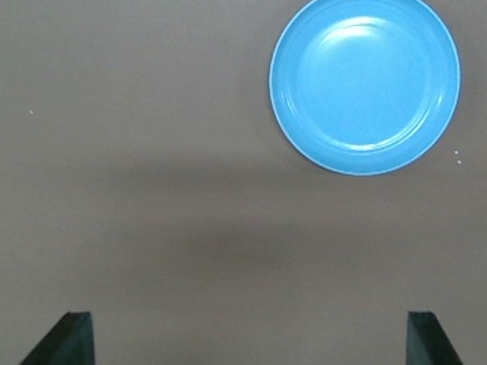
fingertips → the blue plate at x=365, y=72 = 16.7 inches
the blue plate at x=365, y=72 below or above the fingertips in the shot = above
